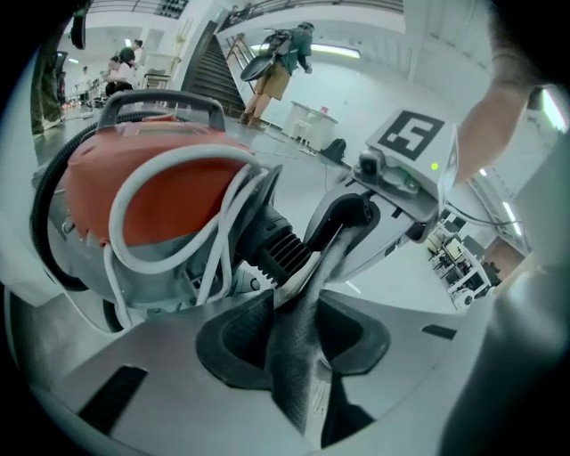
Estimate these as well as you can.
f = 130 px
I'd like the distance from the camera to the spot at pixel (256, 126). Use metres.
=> about 1.456 metres
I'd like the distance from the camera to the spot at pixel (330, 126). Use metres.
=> about 2.249 metres
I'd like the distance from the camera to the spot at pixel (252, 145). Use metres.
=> about 0.748 metres
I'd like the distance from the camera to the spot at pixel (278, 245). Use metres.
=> about 0.116 metres
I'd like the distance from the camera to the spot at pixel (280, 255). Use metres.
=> about 0.115 metres
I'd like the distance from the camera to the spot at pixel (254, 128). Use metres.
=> about 1.435 metres
